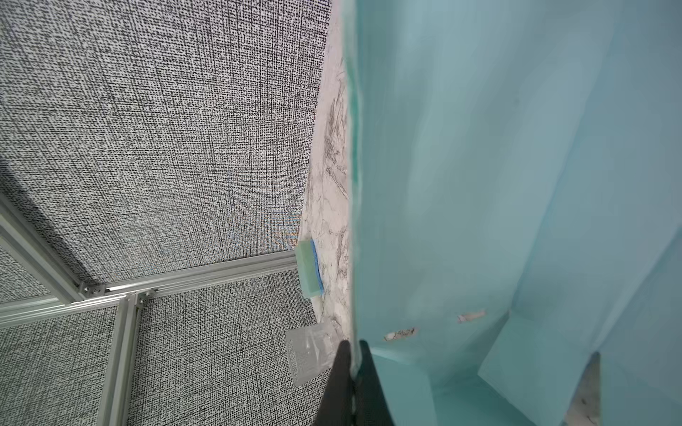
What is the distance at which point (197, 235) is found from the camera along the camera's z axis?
0.558 m

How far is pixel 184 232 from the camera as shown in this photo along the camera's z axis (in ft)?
1.763

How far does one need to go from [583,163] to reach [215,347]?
2.220ft

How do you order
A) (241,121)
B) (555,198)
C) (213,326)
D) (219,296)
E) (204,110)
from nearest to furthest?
(555,198), (204,110), (241,121), (213,326), (219,296)

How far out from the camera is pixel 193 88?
14.63 inches

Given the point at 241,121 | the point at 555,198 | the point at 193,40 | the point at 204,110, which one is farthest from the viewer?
the point at 241,121

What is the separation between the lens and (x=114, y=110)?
350mm

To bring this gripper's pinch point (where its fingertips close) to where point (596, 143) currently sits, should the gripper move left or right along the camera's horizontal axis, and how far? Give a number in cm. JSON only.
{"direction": "right", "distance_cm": 9.5}

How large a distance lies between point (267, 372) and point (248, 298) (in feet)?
0.593

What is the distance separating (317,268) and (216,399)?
32.5cm

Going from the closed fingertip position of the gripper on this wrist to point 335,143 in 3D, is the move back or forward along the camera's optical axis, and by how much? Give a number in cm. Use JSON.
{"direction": "forward", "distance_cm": 27.2}

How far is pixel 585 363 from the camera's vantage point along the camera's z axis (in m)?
0.116

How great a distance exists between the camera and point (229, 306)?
61.3 cm

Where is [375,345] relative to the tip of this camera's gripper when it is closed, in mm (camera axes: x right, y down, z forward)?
(13, 10, 28)

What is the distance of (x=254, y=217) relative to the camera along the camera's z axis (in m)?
0.592

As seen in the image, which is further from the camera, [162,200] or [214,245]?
[214,245]

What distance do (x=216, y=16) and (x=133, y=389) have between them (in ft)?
2.094

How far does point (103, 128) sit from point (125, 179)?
0.088m

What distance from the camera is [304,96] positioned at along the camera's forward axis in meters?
0.438

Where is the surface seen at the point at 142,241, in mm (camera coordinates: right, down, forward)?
(-445, 45, 508)

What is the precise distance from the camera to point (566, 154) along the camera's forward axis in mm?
101

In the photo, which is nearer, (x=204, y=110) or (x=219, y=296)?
(x=204, y=110)

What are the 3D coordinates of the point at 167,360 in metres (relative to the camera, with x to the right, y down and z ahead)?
(-0.395, 0.283, 0.510)

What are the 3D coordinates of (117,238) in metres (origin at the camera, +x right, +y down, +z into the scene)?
(-0.472, 0.035, 0.479)

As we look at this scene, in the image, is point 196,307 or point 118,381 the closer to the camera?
point 118,381

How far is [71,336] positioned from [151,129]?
1.510ft

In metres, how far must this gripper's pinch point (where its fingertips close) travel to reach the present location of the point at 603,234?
0.113
